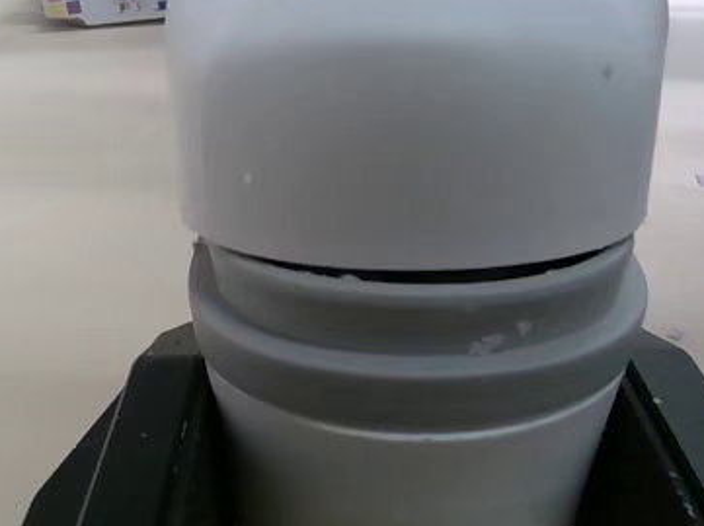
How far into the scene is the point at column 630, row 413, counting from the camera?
7.1 cm

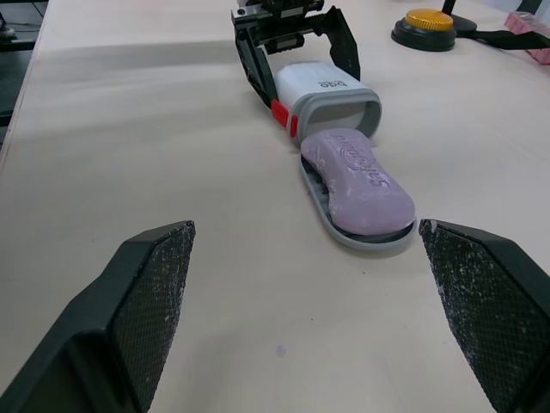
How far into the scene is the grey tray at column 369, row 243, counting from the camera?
18.7 cm

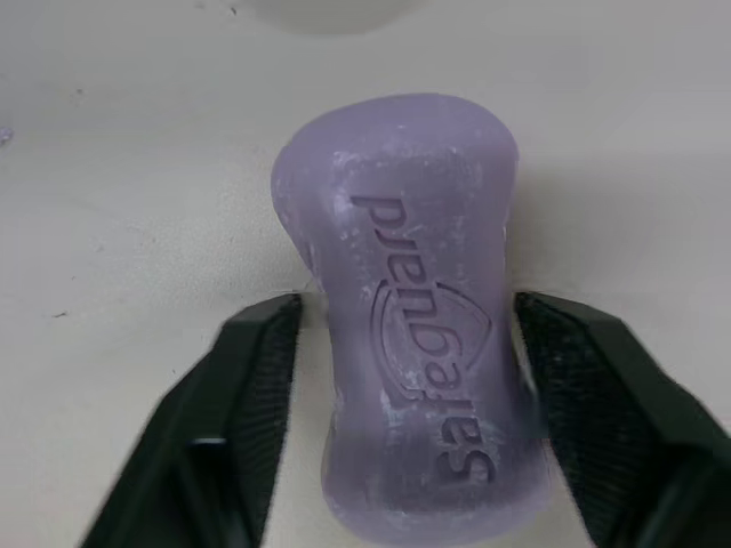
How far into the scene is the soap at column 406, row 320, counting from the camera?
8.2 cm

